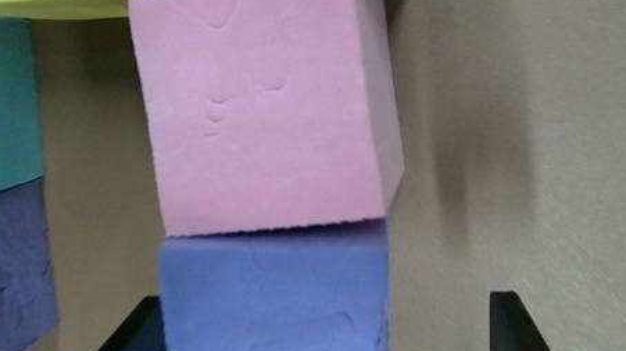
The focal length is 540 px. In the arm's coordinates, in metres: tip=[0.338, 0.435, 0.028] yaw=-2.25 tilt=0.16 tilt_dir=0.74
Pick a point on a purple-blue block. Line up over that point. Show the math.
Purple-blue block: at (276, 314)
Where the gripper would land: (332, 300)
Error right in the picture ≈ -0.007 m
Error up in the picture ≈ 0.011 m (measured parallel to the ground, though from here the point appears below the landing spot)
Picture right, in the arm's axes = (cos(yaw), sin(yaw)) = (cos(-2.25), sin(-2.25)) = (-0.628, -0.778)
Picture up, in the arm's axes = (-sin(yaw), cos(yaw)) = (0.778, -0.628)
Move = error right × picture right + error up × picture up = -0.007 × (-0.628, -0.778) + 0.011 × (0.778, -0.628) = (0.013, -0.001) m
New position = tip + move = (0.338, 0.435) + (0.013, -0.001) = (0.351, 0.434) m
Length of the move = √(0.013² + (-0.001)²) = 0.013 m
Lined up before the move (within 0.02 m)? 0.013 < 0.02, so yes
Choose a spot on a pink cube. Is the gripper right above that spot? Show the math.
Pink cube: at (268, 75)
Where the gripper would land: (332, 300)
Error right in the picture ≈ -0.009 m
Error up in the picture ≈ 0.070 m
Picture right, in the arm's axes = (cos(yaw), sin(yaw)) = (cos(-2.25), sin(-2.25)) = (-0.628, -0.778)
Picture up, in the arm's axes = (-sin(yaw), cos(yaw)) = (0.778, -0.628)
Move = error right × picture right + error up × picture up = -0.009 × (-0.628, -0.778) + 0.070 × (0.778, -0.628) = (0.060, -0.037) m
New position = tip + move = (0.338, 0.435) + (0.060, -0.037) = (0.398, 0.398) m
Length of the move = √(0.060² + (-0.037)²) = 0.070 m
Lined up (within 0.02 m)? 0.070 ≥ 0.02, so no
